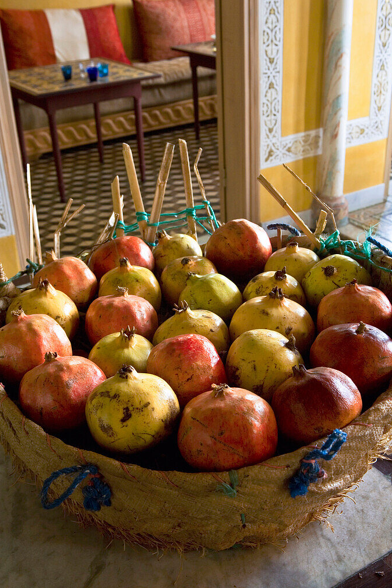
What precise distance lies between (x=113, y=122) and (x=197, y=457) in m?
4.78

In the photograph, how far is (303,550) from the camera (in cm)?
70

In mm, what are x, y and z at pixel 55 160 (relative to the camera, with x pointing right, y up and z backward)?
(-960, 919, -3839)

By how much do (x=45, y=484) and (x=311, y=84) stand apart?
2807mm

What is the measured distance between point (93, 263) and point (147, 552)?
608 millimetres

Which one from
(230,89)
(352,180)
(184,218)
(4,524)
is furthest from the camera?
(352,180)

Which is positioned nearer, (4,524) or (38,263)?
(4,524)

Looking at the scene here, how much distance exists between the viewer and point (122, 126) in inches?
201

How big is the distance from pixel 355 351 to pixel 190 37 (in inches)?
219

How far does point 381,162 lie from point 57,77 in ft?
7.84

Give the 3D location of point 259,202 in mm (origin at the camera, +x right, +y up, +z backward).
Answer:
(347, 499, -3041)

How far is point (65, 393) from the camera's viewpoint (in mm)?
727

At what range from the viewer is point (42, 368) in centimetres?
75

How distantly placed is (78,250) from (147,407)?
263 centimetres

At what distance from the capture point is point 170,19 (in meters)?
5.50

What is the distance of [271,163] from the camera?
118 inches

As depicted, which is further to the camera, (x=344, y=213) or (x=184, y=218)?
(x=344, y=213)

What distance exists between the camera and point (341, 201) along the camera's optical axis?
326 centimetres

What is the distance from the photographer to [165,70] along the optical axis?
16.8 feet

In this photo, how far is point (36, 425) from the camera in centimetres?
69

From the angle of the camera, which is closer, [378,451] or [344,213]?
[378,451]

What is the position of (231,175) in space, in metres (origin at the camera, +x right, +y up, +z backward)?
(0.20, 0.65, -3.05)

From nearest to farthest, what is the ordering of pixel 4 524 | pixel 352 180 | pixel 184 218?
1. pixel 4 524
2. pixel 184 218
3. pixel 352 180
